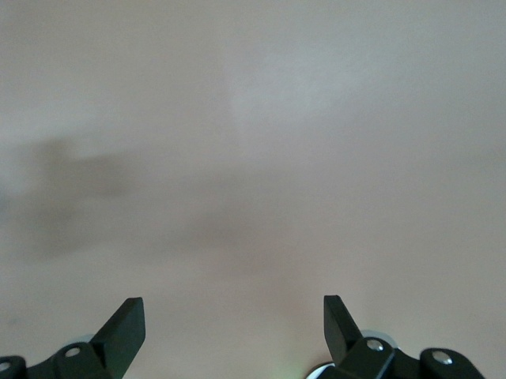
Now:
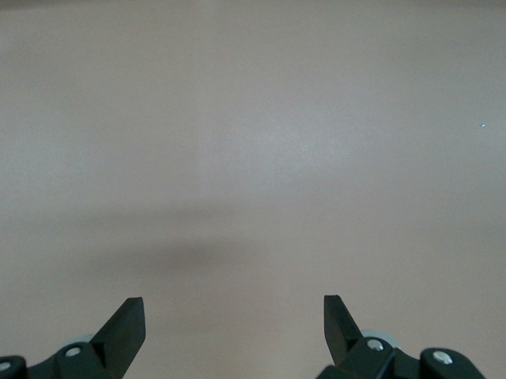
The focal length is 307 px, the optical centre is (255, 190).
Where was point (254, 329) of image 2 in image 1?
[314, 260]
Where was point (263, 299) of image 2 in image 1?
[319, 230]
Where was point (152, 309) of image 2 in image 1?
[212, 255]
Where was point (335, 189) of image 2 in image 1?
[380, 104]
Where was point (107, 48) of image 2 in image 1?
out of view
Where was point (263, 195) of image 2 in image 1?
[304, 124]
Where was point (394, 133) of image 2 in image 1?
[440, 28]
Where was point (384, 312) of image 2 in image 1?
[445, 224]
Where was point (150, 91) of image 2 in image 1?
[167, 33]
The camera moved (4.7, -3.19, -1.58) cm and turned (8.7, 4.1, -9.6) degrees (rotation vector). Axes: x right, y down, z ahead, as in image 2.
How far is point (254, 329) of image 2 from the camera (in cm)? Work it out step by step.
Match in image 1: (314, 260)
Lens distortion: small
With the camera's turn undone = (314, 260) rotated by (-8.7, -4.1, 9.6) degrees = (277, 318)
Parallax in x = 277 - 254 = 23 px
Pixels from centre = 277 - 255 = 22 px
Depth = (focal length · move right - pixels from centre · move ahead) / parallax = (307 · 4.7 - 22 · (-1.58)) / 23 = (1442.9 - (-34.76)) / 23 = 1477.66 / 23 = 64.2 cm
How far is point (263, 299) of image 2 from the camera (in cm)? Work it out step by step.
Match in image 1: (319, 230)
Lens distortion: small
With the camera's turn undone = (319, 230) rotated by (-8.7, -4.1, 9.6) degrees = (287, 286)
Parallax in x = 287 - 263 = 24 px
Pixels from centre = 287 - 255 = 32 px
Depth = (focal length · move right - pixels from centre · move ahead) / parallax = (307 · 4.7 - 32 · (-1.58)) / 24 = (1442.9 - (-50.56)) / 24 = 1493.46 / 24 = 62.2 cm
